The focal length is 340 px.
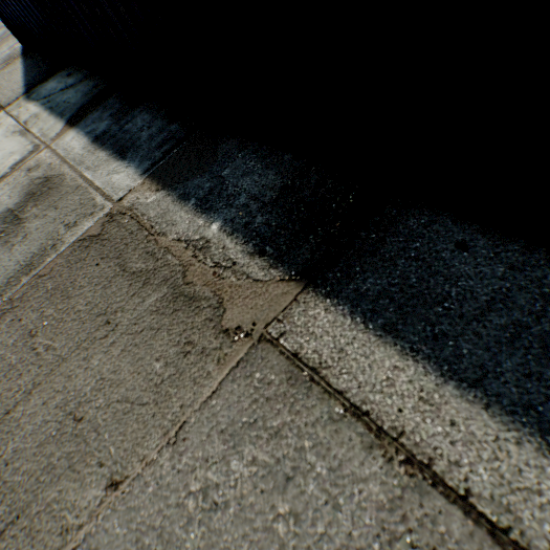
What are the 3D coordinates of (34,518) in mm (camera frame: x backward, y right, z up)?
(-1680, -1196, -1220)

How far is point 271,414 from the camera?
155 centimetres

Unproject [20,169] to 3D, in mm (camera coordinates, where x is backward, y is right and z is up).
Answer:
(-4044, -2833, 1160)

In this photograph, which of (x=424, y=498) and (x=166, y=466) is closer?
(x=424, y=498)

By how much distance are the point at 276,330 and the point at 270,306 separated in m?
0.16

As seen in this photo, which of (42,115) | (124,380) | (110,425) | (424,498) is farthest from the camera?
(42,115)

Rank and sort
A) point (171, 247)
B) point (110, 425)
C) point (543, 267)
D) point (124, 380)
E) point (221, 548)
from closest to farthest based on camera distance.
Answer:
point (221, 548) < point (543, 267) < point (110, 425) < point (124, 380) < point (171, 247)

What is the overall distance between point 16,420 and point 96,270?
107 centimetres

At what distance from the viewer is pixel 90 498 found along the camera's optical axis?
1634mm

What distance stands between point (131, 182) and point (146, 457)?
232 cm

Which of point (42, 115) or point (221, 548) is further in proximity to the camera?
point (42, 115)

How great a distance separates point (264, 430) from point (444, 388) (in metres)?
0.83

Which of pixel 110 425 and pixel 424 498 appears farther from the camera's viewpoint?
pixel 110 425

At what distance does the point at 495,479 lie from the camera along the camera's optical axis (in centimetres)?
113

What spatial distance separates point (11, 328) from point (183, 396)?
1.66 m

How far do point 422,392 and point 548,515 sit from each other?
55 cm

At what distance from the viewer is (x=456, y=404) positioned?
131 centimetres

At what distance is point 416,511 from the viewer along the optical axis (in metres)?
1.16

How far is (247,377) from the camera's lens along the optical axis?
1.70 metres

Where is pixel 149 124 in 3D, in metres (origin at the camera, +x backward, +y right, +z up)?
(-3.61, -1.26, 1.51)

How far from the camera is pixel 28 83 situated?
18.8 ft

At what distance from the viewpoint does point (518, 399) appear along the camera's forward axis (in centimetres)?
124

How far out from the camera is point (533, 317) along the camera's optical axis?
138 cm
